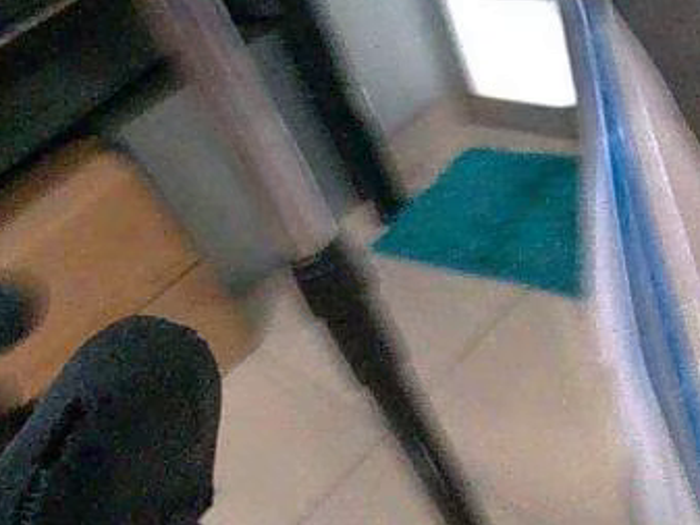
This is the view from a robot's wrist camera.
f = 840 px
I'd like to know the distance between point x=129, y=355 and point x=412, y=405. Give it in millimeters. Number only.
314

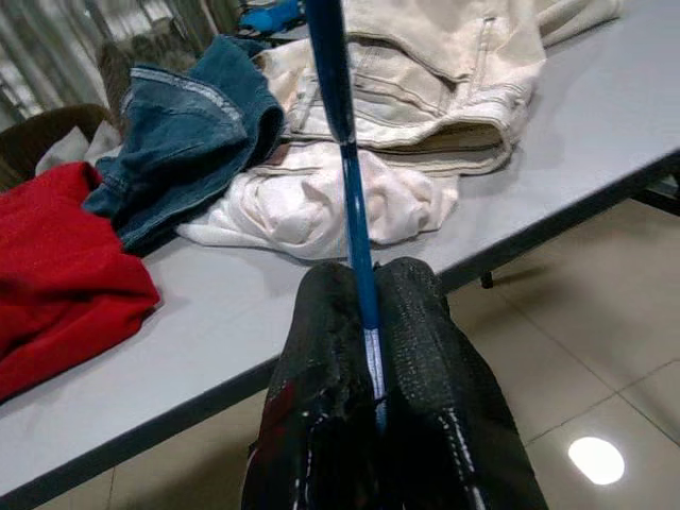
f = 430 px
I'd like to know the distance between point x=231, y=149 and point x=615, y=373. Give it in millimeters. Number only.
902

